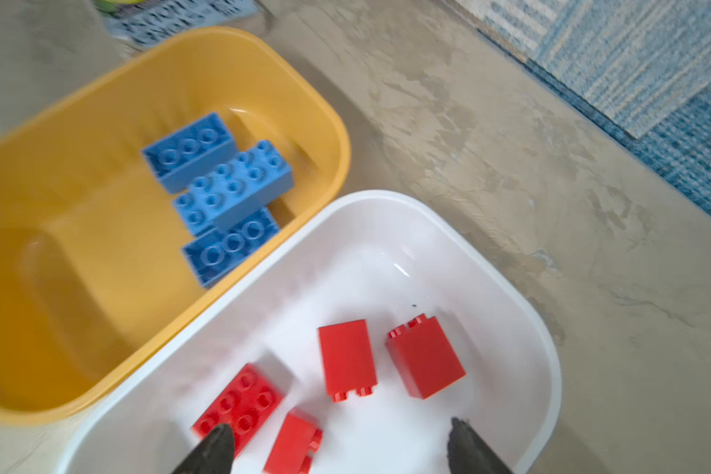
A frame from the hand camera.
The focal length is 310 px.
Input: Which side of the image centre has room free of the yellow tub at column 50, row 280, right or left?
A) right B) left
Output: A)
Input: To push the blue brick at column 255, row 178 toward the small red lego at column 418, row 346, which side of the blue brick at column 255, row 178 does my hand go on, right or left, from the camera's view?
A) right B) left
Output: B)
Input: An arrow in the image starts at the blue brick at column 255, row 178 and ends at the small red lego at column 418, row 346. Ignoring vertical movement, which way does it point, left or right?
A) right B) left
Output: A)
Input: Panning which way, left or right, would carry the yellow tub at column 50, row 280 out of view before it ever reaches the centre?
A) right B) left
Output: A)
